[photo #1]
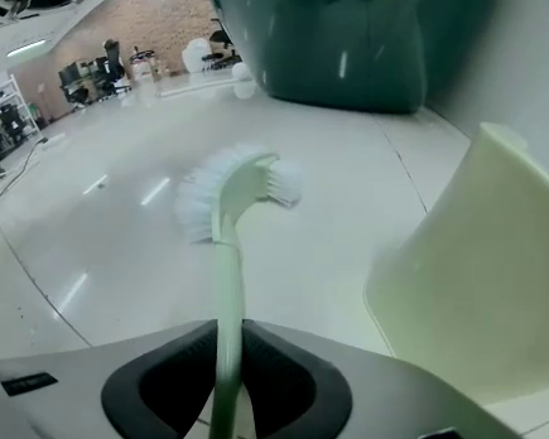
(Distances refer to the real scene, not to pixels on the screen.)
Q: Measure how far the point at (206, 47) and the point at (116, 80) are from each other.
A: I get 2.61 meters.
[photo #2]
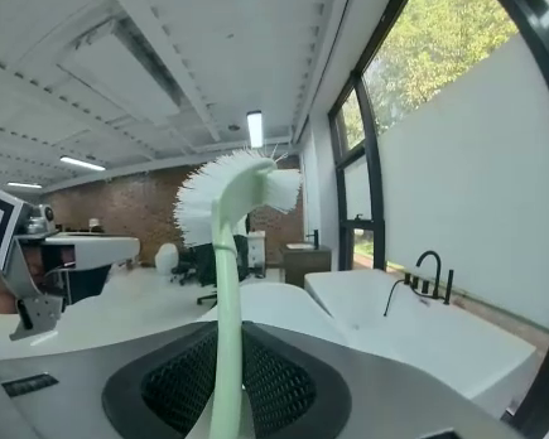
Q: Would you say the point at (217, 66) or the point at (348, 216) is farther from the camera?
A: My answer is the point at (348, 216).
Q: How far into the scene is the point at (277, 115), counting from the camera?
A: 4.13 meters or so.
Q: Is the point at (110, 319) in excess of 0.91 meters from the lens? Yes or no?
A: yes
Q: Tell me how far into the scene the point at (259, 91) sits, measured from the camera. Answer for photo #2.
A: Roughly 3.18 meters.
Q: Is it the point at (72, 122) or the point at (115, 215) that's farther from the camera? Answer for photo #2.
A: Probably the point at (115, 215).
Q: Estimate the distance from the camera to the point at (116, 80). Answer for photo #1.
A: I'd estimate 3.30 meters.
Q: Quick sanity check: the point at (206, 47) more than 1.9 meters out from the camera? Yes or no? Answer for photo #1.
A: yes
